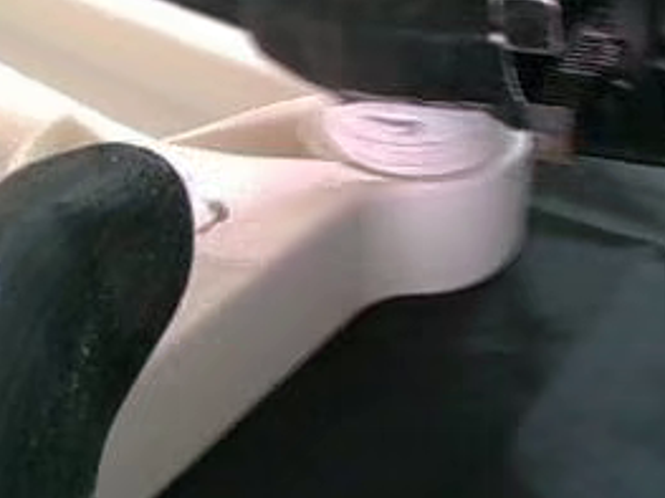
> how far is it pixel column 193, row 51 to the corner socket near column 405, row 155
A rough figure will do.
85 mm
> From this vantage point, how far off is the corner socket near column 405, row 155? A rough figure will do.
211 mm
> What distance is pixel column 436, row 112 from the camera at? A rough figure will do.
201 mm
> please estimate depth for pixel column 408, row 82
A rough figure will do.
191 mm
